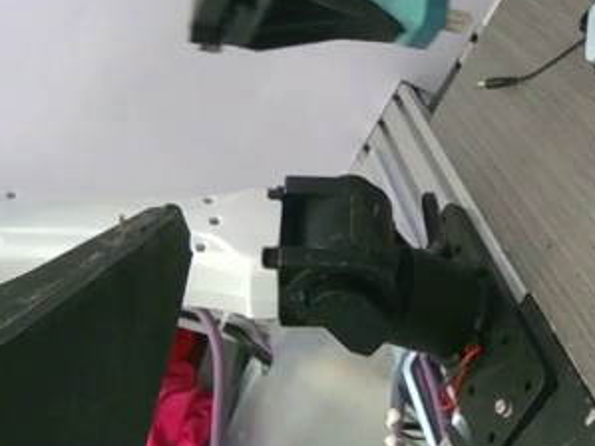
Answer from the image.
* **camera depth of pixel (72, 56):** 76.2 centimetres
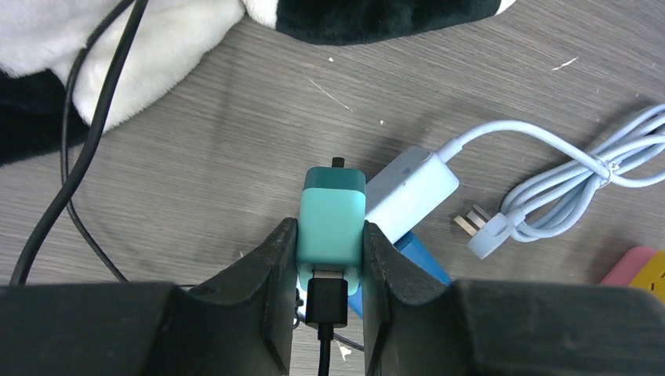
* **camera depth of pixel (33, 173):** 20.1 centimetres
